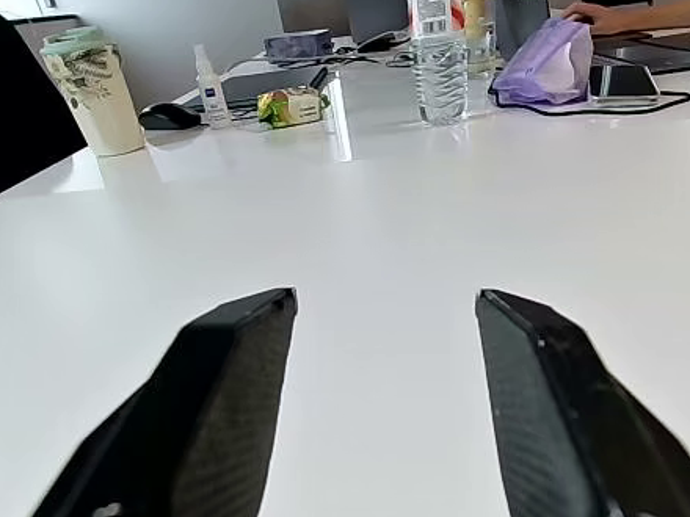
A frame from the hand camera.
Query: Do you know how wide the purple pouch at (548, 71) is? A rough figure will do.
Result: Roughly 109 millimetres.
